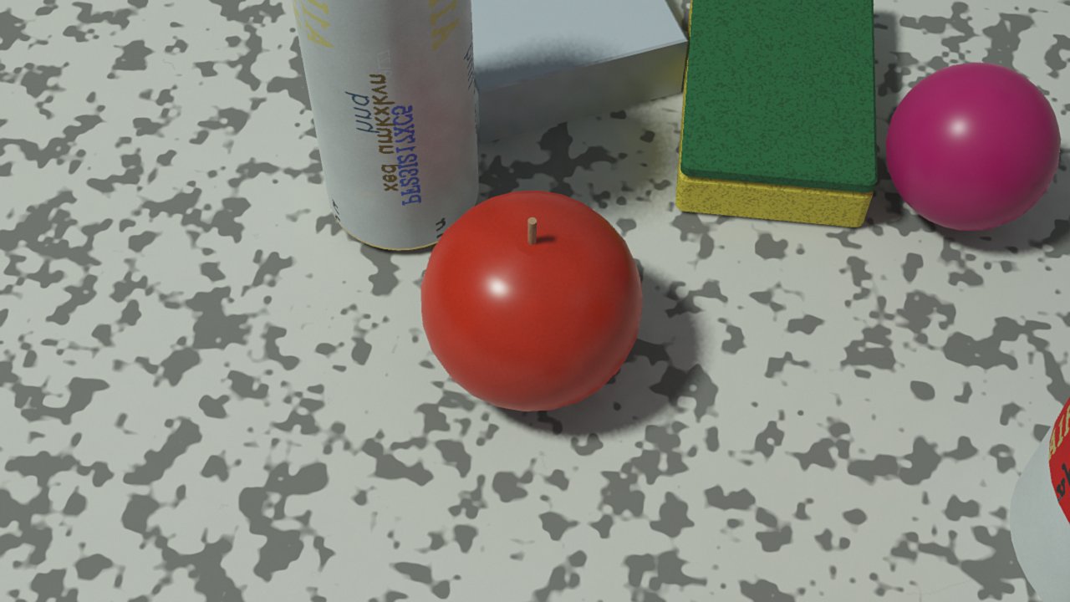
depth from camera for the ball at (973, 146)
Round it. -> 18 inches
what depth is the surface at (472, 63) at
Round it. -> 18 inches
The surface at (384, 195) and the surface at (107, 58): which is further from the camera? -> The surface at (107, 58)
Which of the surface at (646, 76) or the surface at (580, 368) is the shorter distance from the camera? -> The surface at (580, 368)
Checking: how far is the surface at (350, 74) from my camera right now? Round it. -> 17 inches
